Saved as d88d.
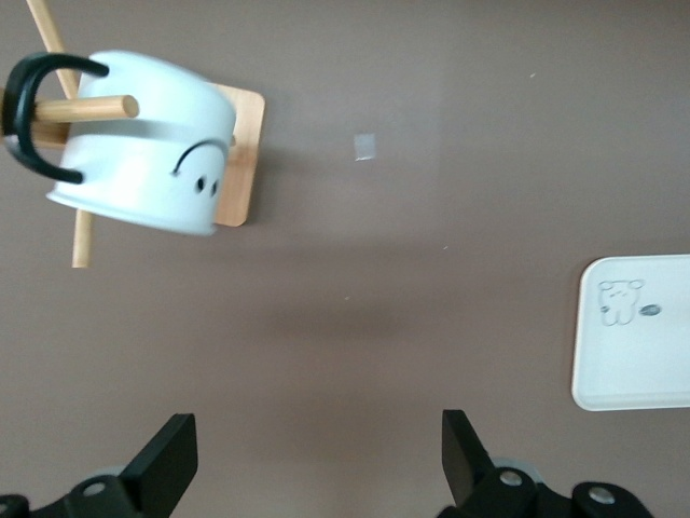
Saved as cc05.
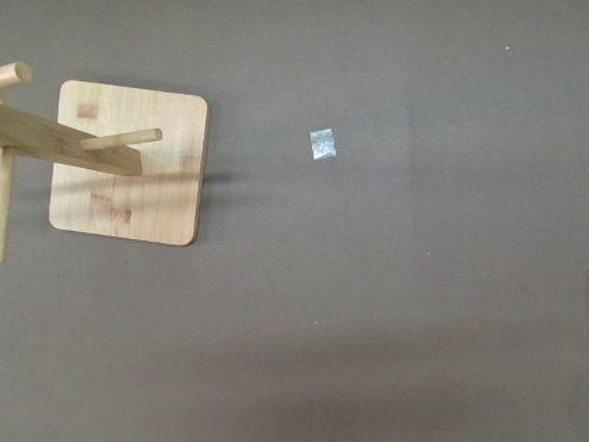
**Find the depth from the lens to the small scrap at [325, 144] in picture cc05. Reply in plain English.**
It's roughly 23.1 in from the lens.

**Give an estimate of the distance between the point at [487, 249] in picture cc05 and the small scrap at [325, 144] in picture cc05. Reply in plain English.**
Straight line: 8.1 in.

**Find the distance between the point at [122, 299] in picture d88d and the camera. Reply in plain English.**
I'd say 21.1 in.

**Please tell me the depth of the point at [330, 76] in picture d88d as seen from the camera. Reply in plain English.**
That's 19.2 in.

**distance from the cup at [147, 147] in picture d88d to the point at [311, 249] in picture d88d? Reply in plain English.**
It's about 12.2 in.

